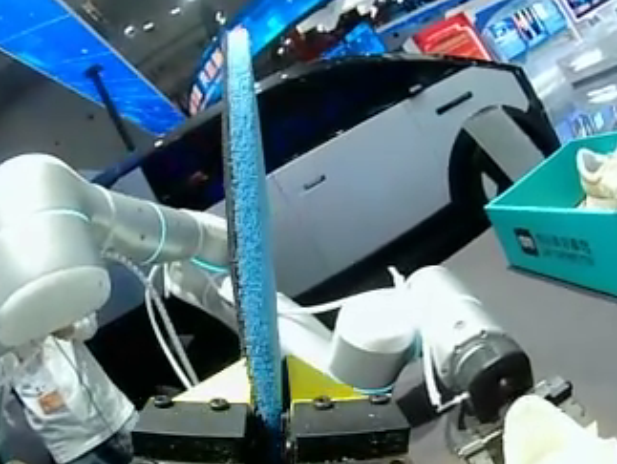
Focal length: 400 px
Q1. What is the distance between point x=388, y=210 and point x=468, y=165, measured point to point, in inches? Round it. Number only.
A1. 27

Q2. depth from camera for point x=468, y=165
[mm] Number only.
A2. 2719

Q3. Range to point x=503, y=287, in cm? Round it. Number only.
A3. 72

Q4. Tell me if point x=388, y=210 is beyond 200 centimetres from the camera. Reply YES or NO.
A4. YES

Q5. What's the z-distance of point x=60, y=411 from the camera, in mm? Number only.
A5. 1215

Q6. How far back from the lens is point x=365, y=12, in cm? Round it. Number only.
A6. 680

